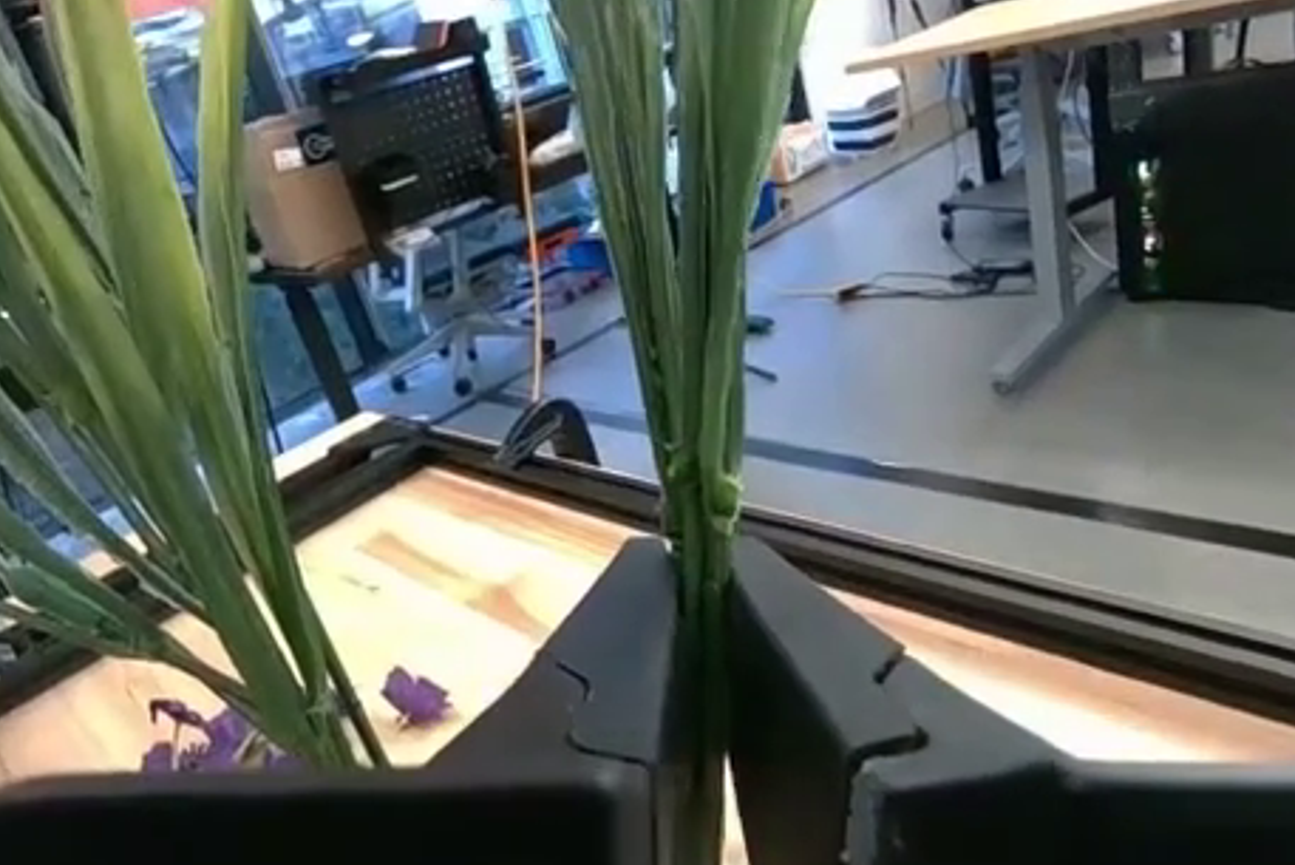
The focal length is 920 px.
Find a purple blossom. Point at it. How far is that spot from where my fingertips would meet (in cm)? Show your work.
Where the fingertips would meet: at (706, 577), depth ≈ 10.9 cm
Purple blossom: at (415, 693), depth ≈ 41.2 cm
Forward = object depth - fingertip depth = 41.2 - 10.9 = 30.3 cm
Right of the fingertips ≈ -10.1 cm
Down from the fingertips ≈ 10.4 cm
Straight-line distance = √(forward² + right² + down²) = √(30.3² + (-10.1)² + 10.4²) = 33.6 cm
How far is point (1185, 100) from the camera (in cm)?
241.4
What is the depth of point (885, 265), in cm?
345.5
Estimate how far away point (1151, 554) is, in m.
1.658
